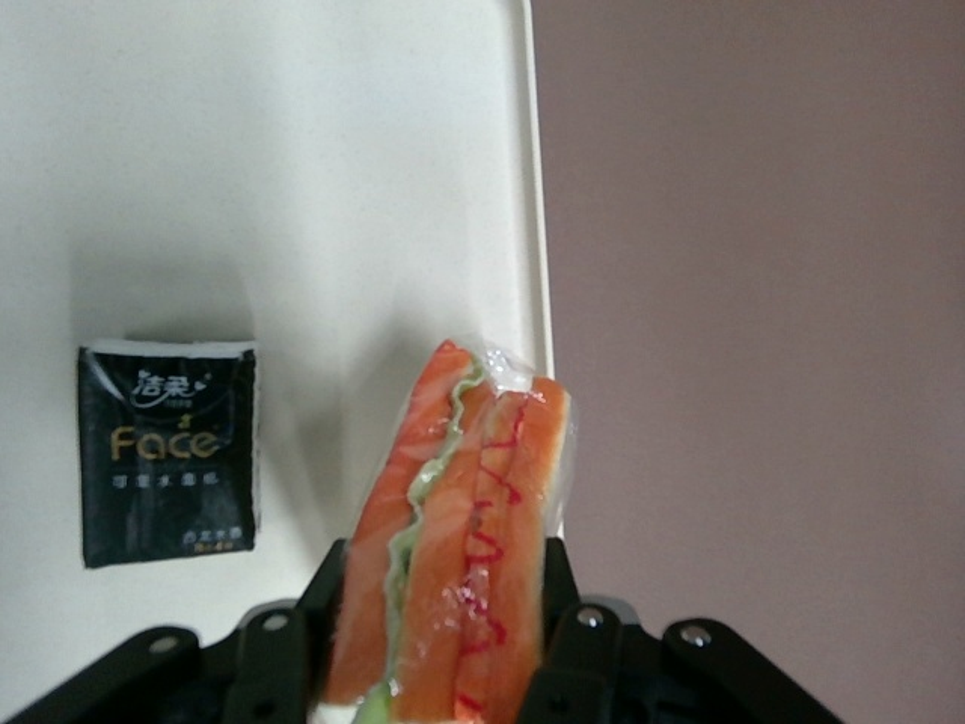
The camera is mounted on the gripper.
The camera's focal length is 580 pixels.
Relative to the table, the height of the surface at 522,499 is 10.3 cm.
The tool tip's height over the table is 9.5 cm.
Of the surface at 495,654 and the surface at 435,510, the surface at 495,654 is higher.
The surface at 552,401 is 7.5 cm above the table.
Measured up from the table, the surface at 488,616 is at 12.4 cm.
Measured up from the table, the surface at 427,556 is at 10.9 cm.
